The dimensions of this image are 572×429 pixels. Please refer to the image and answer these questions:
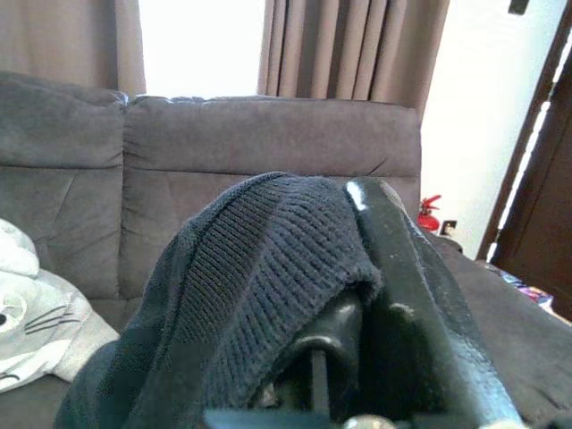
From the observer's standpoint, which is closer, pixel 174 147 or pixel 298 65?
pixel 174 147

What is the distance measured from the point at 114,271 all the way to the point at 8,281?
333 millimetres

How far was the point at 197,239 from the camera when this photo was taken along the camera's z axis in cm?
8.4

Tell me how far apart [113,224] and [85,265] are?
11.5 cm

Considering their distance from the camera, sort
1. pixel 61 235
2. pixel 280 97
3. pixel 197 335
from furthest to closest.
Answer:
pixel 280 97 → pixel 61 235 → pixel 197 335

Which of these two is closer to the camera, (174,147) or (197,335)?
(197,335)

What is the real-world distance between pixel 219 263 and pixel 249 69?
125.9 cm

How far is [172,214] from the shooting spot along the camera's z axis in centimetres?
90.2

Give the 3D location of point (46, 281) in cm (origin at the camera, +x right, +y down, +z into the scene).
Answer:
(-41.0, 12.2, 61.5)

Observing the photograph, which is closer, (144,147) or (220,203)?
(220,203)

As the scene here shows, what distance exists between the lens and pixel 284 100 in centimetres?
101.7

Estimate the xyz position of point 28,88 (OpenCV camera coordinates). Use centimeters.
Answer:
(-61.2, -28.6, 85.2)

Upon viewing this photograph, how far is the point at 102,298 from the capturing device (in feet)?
2.865

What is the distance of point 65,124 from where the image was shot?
85.2cm

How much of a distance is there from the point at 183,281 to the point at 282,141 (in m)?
0.914

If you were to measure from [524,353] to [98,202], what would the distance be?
3.251ft

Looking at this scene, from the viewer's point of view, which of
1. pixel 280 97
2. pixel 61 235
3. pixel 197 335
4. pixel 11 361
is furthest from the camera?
pixel 280 97

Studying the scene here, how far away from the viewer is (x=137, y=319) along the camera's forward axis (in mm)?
95

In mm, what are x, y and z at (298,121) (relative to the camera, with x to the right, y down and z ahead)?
(32, -240, 987)

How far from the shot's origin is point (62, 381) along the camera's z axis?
62.6 centimetres

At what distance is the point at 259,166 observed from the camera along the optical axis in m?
0.963

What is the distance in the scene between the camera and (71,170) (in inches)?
33.78

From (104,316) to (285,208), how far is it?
0.882 meters
